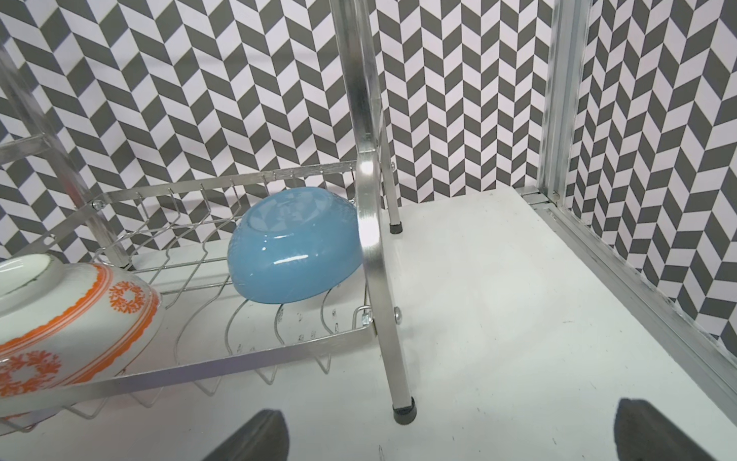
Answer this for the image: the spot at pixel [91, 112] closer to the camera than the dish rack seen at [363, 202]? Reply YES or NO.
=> NO
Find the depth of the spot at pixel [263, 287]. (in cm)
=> 26.5 centimeters
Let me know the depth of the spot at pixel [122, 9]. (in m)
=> 0.387 meters
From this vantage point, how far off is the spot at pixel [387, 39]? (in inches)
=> 15.8 inches
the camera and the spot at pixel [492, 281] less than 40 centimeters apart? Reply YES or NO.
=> YES
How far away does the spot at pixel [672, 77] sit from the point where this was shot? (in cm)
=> 26.7 centimeters
